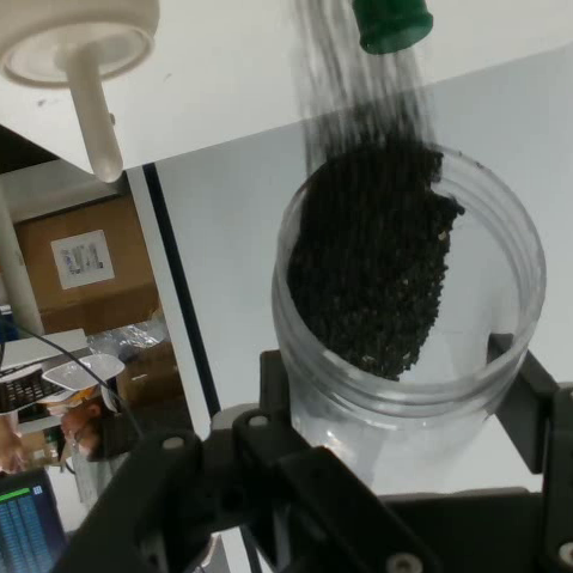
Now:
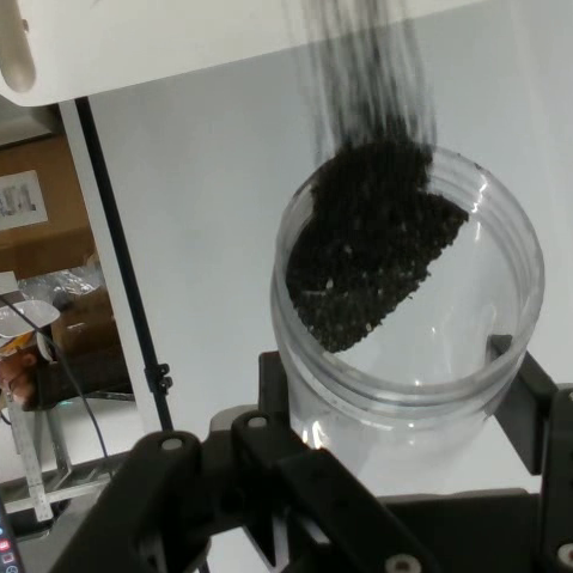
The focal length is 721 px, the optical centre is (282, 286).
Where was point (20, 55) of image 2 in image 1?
[109, 149]
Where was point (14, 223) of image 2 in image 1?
[83, 280]
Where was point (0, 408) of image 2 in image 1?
[65, 457]
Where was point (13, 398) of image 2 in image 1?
[78, 449]
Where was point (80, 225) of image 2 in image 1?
[145, 281]
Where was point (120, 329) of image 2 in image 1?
[183, 379]
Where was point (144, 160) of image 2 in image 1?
[206, 218]
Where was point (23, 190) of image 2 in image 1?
[91, 249]
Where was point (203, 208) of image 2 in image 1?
[265, 262]
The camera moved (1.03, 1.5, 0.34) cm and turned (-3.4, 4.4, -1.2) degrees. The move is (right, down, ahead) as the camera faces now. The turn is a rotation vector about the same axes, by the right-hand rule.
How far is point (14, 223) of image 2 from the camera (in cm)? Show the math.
In image 1: (83, 280)
Lens distortion: small
With the camera's turn undone = (83, 280) rotated by (3.4, -4.4, 1.2) degrees = (22, 232)
Shift in y = 232 - 223 = 9 px, too small to triangulate
Estimated depth ≈ 134.0 cm
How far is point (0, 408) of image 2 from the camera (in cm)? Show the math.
In image 1: (65, 457)
Lens distortion: small
With the camera's turn undone = (65, 457) rotated by (3.4, -4.4, 1.2) degrees = (3, 411)
Shift in x = 3 - 0 = 3 px, too small to triangulate
Estimated depth ≈ 380.4 cm
